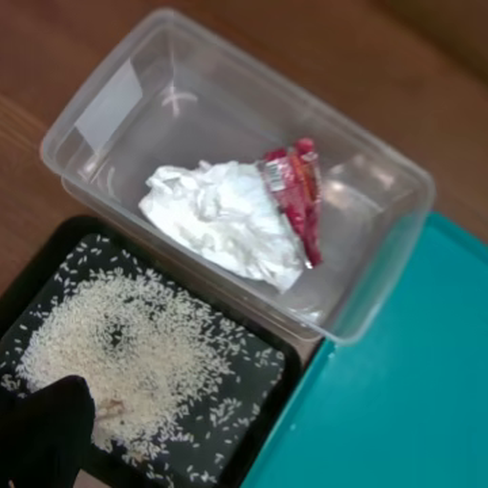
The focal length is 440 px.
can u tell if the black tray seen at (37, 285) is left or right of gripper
I'm going with left.
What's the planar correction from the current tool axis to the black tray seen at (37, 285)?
Go 26.3 cm to the left and 15.1 cm down.
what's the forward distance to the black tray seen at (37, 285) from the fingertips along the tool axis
Around 29.6 cm to go.
